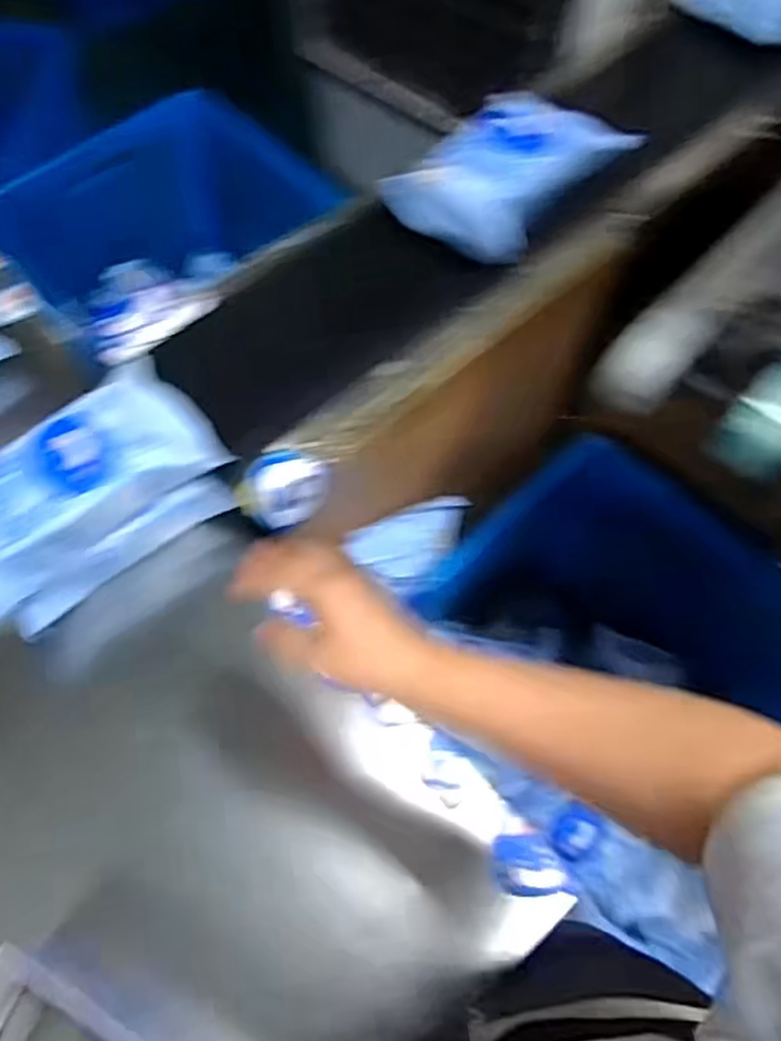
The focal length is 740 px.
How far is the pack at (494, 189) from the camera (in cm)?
82.4
